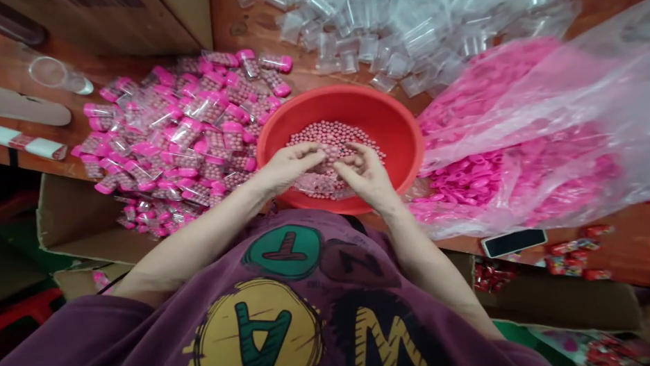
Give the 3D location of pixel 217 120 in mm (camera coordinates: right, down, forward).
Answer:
(-213, -163, 437)

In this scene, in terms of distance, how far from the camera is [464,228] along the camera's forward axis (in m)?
0.57

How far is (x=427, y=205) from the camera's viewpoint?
583mm

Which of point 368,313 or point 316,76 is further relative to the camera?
point 316,76

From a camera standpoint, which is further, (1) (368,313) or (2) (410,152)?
(2) (410,152)

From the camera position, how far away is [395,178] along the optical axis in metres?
0.51

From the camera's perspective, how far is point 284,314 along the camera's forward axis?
0.475 ft

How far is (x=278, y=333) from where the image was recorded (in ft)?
0.42

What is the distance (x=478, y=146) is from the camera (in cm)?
47.1

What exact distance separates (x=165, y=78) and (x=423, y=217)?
0.72 meters

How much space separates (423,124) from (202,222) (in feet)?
1.66

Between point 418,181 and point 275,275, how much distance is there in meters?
0.52

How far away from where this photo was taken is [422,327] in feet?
0.53

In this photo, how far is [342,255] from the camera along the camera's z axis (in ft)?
0.80

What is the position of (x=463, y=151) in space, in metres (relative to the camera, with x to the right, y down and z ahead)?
(0.272, -0.080, 0.480)

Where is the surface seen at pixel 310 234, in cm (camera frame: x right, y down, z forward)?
(-1.7, 7.6, 23.5)

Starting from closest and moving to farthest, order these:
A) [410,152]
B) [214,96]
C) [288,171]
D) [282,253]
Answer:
[282,253] < [288,171] < [214,96] < [410,152]

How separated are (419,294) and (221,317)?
17.5cm

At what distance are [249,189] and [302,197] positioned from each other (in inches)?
8.40

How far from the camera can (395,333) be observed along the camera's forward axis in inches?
5.73

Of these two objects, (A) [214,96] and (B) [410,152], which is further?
(B) [410,152]

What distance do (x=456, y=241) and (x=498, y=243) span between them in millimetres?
1961

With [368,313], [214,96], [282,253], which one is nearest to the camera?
[368,313]
